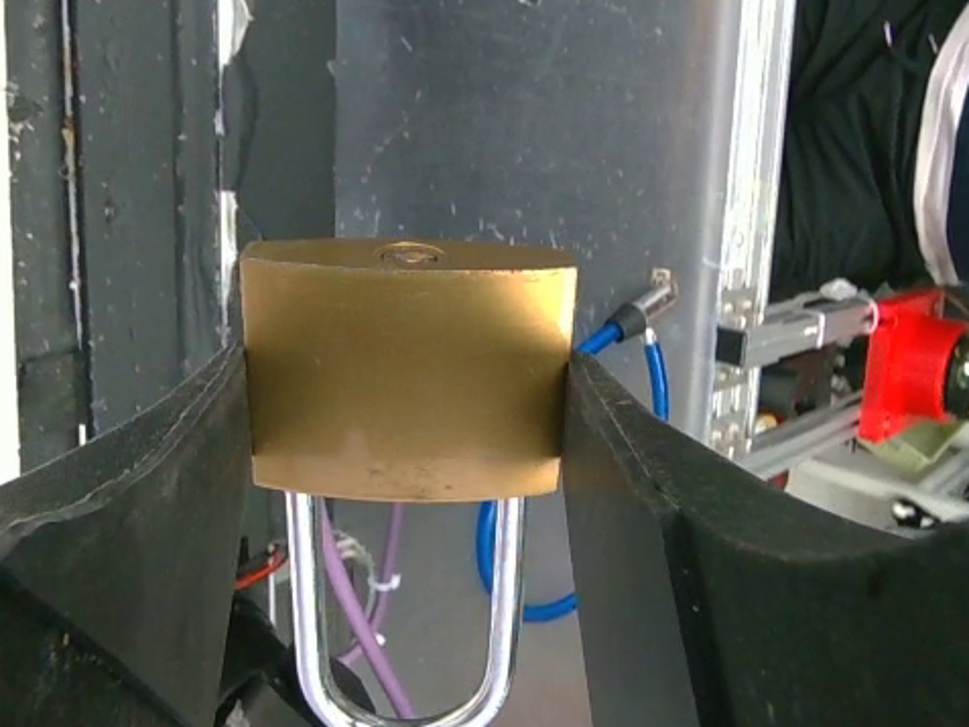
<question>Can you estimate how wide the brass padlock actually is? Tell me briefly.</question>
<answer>The real width of the brass padlock is roughly 54 millimeters.</answer>
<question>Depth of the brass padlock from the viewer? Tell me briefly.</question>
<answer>The range from the camera to the brass padlock is 131 millimeters.</answer>
